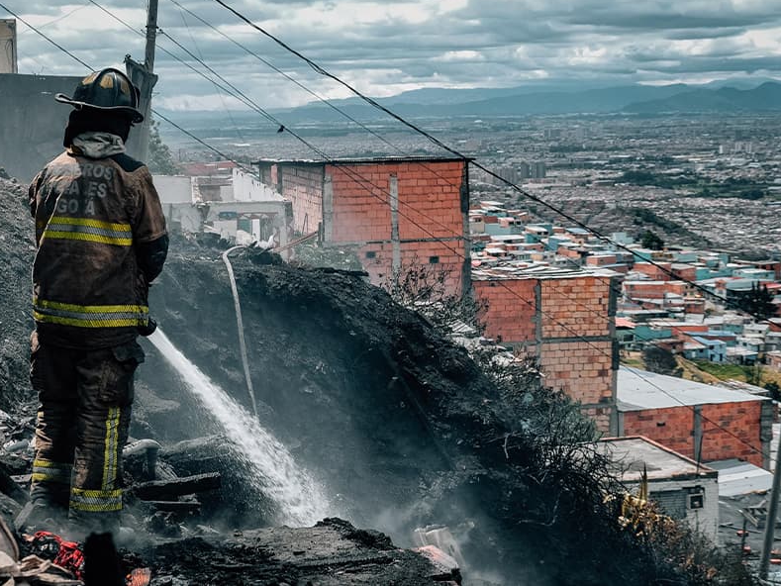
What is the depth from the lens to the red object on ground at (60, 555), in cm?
394.3
